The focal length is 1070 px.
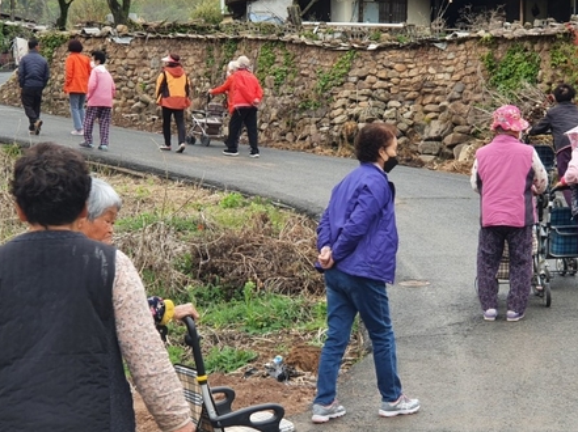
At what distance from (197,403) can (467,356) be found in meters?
3.73

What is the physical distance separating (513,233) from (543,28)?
10.3 m

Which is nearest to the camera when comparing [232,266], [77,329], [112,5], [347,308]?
[77,329]

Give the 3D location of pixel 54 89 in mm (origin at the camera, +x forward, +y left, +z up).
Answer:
(27535, 5979, 3225)

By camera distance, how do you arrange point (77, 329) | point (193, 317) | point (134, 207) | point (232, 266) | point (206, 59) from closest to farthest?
point (77, 329) < point (193, 317) < point (232, 266) < point (134, 207) < point (206, 59)

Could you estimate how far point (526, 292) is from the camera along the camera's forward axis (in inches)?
344

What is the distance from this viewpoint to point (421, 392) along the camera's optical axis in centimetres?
721

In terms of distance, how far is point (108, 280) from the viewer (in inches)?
137

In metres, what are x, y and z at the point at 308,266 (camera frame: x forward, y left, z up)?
(10.45, -0.19, -0.50)

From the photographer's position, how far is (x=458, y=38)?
1974 cm

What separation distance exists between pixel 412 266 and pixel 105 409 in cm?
781

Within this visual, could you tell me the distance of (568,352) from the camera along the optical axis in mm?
7930

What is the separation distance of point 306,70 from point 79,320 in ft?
63.0

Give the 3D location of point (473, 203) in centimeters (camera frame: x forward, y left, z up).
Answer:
(1484, -259, 17)

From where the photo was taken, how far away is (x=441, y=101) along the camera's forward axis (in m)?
19.8

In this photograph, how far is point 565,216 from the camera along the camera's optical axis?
32.7 feet

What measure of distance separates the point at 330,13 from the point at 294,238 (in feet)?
90.4

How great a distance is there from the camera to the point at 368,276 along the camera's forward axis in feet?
20.9

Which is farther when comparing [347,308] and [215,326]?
[215,326]

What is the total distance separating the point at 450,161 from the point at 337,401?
41.3 feet

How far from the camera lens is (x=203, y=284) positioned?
10297 mm

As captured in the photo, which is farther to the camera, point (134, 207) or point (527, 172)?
point (134, 207)

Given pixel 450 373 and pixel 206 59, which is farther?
pixel 206 59
